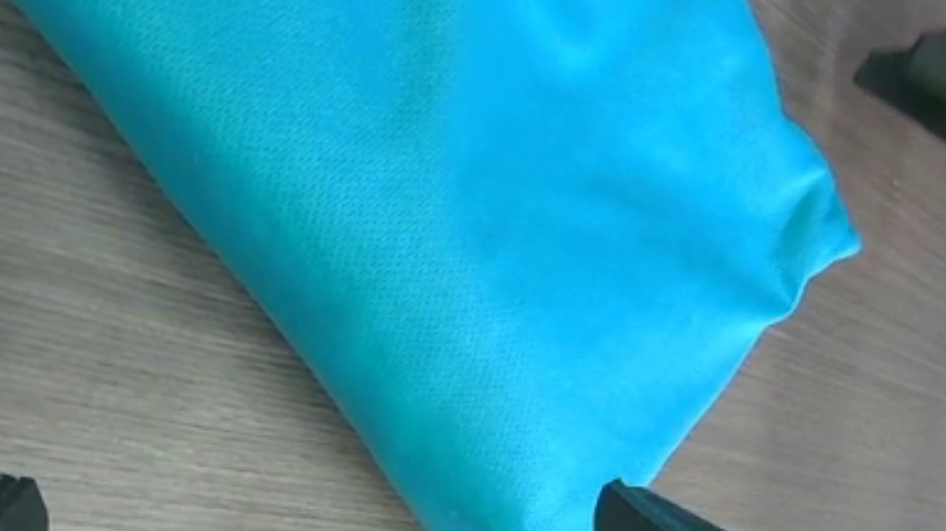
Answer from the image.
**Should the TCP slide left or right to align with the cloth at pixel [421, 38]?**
right

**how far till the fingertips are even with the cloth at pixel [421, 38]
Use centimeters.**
10.5

